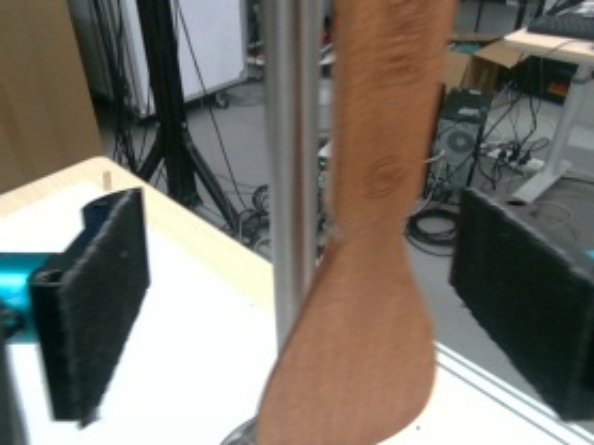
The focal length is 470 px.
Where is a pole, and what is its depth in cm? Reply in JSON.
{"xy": [291, 137], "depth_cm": 16.4}
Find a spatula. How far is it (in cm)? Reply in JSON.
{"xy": [377, 212], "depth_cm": 12.9}
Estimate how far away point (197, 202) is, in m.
1.786
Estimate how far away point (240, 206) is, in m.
1.841
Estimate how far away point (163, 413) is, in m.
0.410
